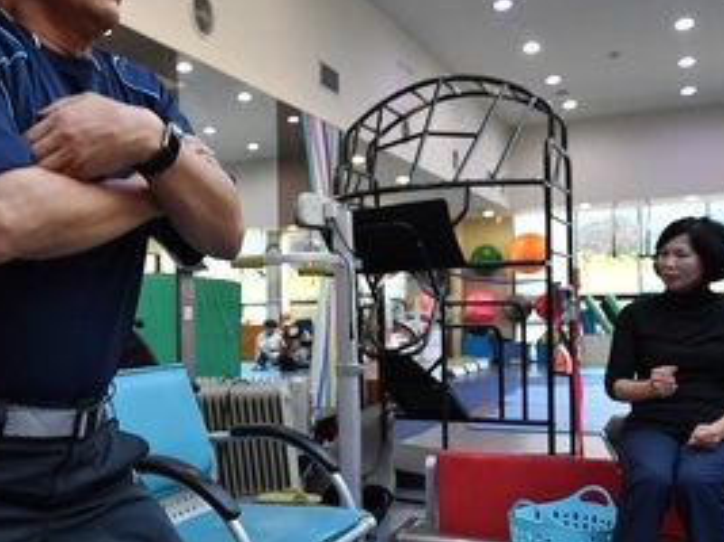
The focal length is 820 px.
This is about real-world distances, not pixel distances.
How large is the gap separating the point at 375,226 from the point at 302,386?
763mm

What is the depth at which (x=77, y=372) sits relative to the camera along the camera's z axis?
2.99 ft

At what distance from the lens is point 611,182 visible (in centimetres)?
1430

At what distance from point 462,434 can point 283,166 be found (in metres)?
3.47

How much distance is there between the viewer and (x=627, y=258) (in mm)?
14849

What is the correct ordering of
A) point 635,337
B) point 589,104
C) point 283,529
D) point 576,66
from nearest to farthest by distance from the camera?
point 283,529, point 635,337, point 576,66, point 589,104

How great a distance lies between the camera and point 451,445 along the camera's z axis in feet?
13.8

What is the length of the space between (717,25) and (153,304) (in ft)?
26.9

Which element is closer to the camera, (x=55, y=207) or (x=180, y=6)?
(x=55, y=207)

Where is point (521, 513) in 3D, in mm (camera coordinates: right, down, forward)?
(514, 810, 2829)

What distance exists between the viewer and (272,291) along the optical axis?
9.37 metres

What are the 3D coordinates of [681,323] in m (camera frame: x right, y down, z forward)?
(1.05, 0.18, 2.95)

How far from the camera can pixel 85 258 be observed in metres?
0.92

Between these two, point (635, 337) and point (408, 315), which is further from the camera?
point (408, 315)

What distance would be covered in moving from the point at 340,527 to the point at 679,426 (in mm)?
1278

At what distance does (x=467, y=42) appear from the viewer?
32.8 ft

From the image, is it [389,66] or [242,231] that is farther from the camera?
[389,66]

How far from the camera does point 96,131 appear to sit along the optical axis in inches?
31.8

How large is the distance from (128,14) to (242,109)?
6.39 ft

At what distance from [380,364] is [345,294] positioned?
0.93 m

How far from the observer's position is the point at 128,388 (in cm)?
197

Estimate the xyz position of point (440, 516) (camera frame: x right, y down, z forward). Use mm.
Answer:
(306, 1015, 3459)

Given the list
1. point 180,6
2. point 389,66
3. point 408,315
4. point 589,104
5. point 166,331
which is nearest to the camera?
point 166,331
